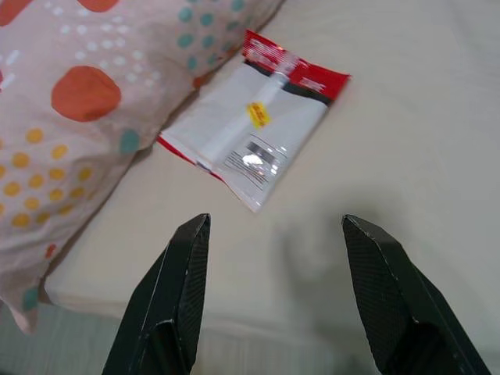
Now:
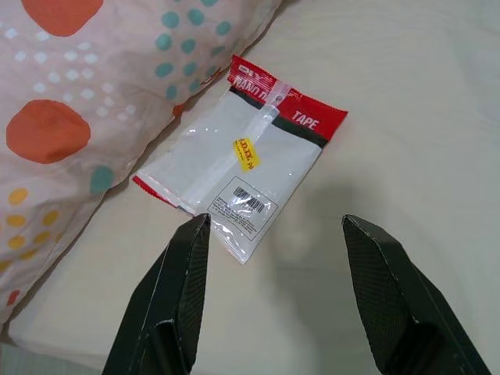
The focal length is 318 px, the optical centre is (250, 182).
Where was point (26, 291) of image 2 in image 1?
[61, 246]
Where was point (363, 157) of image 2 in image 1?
[366, 113]
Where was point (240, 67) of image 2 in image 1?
[252, 41]
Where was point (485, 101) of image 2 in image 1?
[481, 57]
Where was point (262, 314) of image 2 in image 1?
[274, 254]
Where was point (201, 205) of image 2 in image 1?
[217, 159]
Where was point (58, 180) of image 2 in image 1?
[93, 139]
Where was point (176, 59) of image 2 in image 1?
[195, 31]
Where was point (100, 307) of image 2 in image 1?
[127, 255]
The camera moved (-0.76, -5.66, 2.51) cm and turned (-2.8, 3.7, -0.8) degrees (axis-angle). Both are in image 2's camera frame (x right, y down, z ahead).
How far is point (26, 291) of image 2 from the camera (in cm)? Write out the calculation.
Match in image 1: (61, 246)
Lens distortion: small
Without the rotation = (61, 246) rotated by (2.8, -3.7, 0.8) degrees = (33, 229)
Shift in y = 229 − 291 = -62 px
Pixels from centre = 229 − 182 = 47 px
Depth = (focal length × move down − pixels from centre × move ahead) ÷ shift = (318 × (-5.66) − 47 × 2.51) ÷ (-62) = (-1799.88 − 117.97) ÷ (-62) = -1917.85 ÷ (-62) = 30.9 cm
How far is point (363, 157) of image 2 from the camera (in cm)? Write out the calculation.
Match in image 1: (366, 113)
Lens distortion: small
Without the rotation = (366, 113) rotated by (2.8, -3.7, 0.8) degrees = (345, 100)
Shift in y = 100 − 157 = -57 px
Pixels from centre = 100 − 182 = -82 px
Depth = (focal length × move down − pixels from centre × move ahead) ÷ shift = (318 × (-5.66) − (-82) × 2.51) ÷ (-57) = (-1799.88 − (-205.82)) ÷ (-57) = -1594.06 ÷ (-57) = 28.0 cm
